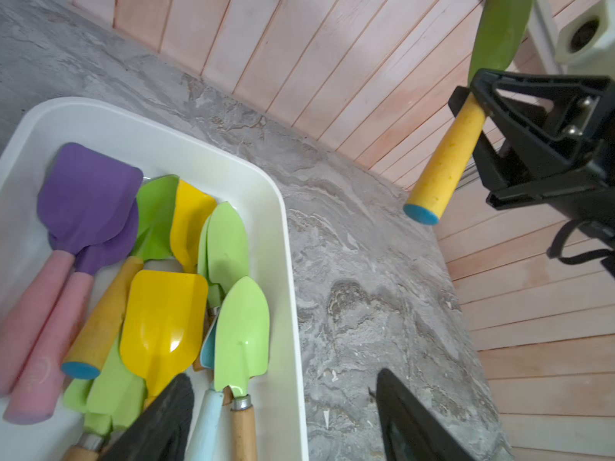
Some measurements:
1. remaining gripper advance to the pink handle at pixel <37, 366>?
approx. 2.1 inches
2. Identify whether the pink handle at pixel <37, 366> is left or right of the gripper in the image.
left
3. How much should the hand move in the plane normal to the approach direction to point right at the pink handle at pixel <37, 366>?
6.5 inches to the left, 2.4 inches down
